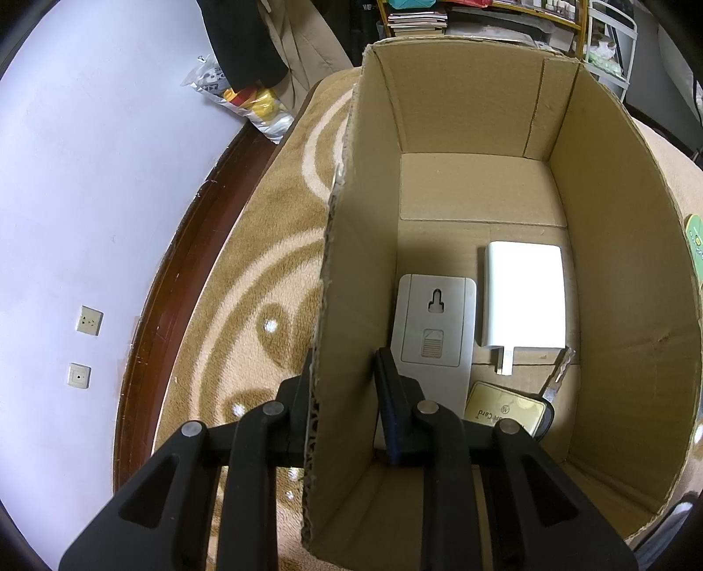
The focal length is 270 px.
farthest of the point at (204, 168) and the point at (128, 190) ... The point at (204, 168)
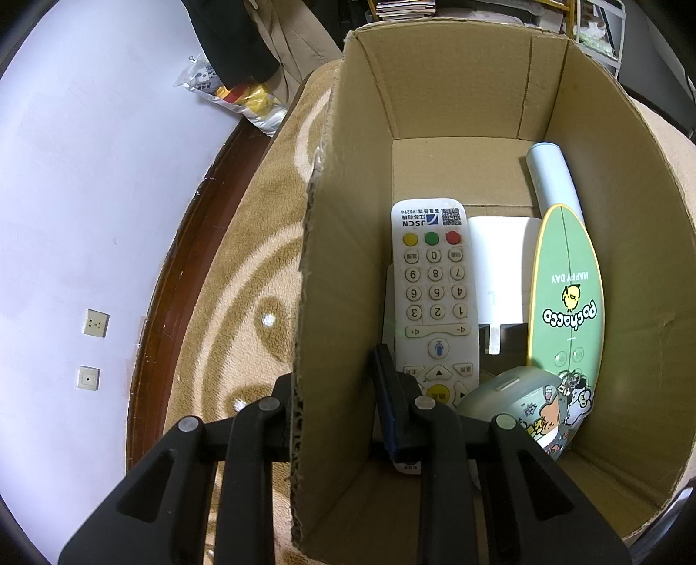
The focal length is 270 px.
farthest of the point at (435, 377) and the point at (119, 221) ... The point at (119, 221)
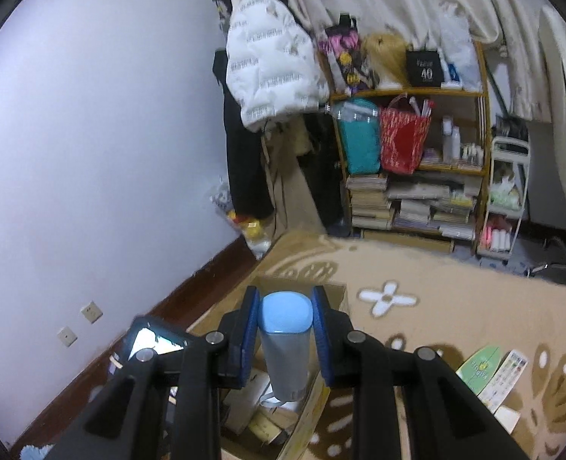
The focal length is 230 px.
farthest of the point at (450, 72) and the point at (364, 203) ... The point at (364, 203)
